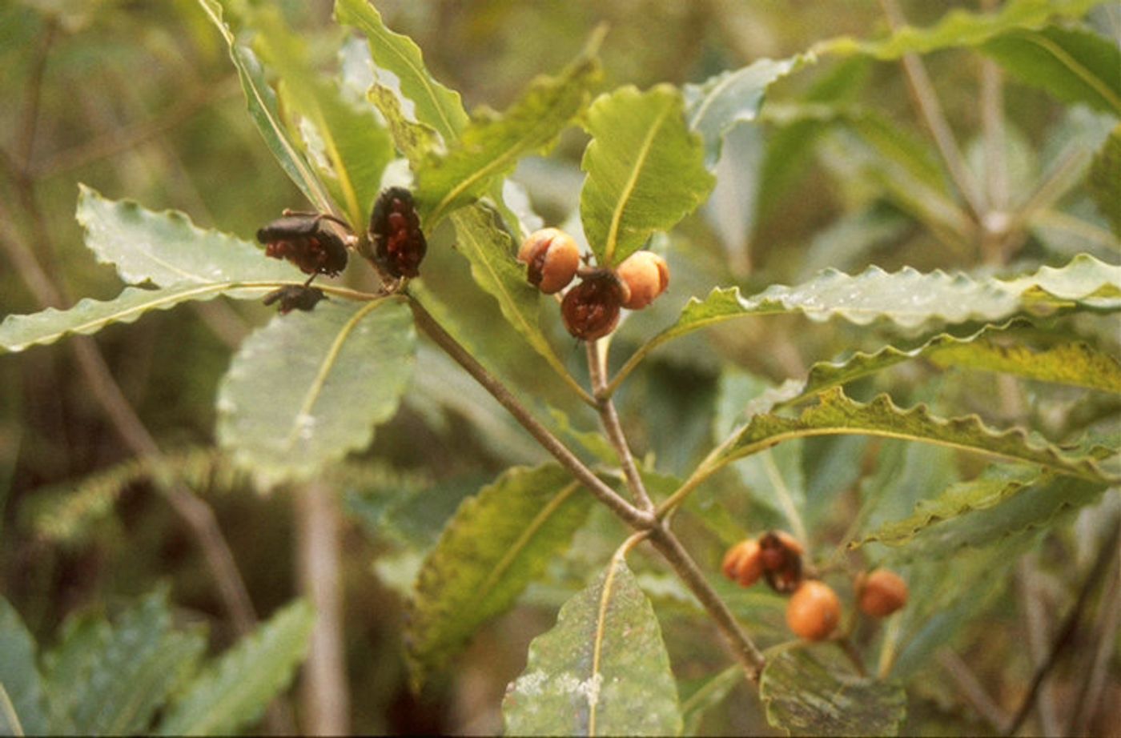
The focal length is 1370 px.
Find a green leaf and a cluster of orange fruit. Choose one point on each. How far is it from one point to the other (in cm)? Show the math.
Green leaf: at (984, 511), depth ≈ 27.5 cm
Cluster of orange fruit: at (594, 283), depth ≈ 26.0 cm
Difference across the image ≈ 9.0 cm
Depth difference = 27.5 - 26.0 = 1.5 cm
Total distance = √(difference across the image² + depth difference²) = √(9.0² + 1.5²) = 9.1 cm
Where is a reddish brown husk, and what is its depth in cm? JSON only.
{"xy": [397, 233], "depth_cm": 24.0}
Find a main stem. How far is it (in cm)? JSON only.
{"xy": [604, 494], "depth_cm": 26.4}
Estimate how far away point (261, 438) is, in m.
0.211
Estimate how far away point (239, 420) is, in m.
0.212
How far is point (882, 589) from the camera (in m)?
0.307
